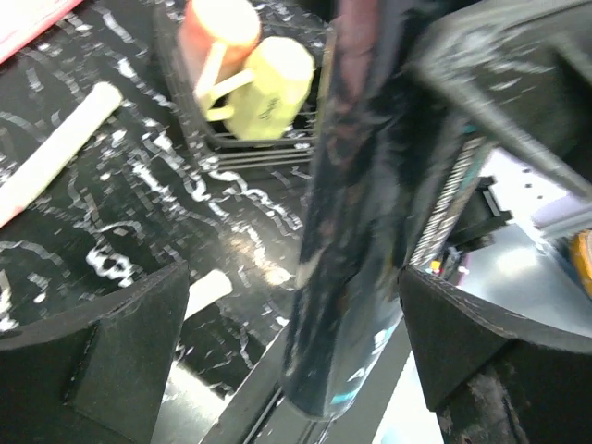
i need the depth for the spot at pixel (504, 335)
7.7 cm

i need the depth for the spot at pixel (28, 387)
6.1 cm

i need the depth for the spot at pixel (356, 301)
16.6 cm

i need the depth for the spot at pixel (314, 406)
24.1 cm

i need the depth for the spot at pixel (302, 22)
65.4 cm

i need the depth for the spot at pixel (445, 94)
8.3 cm

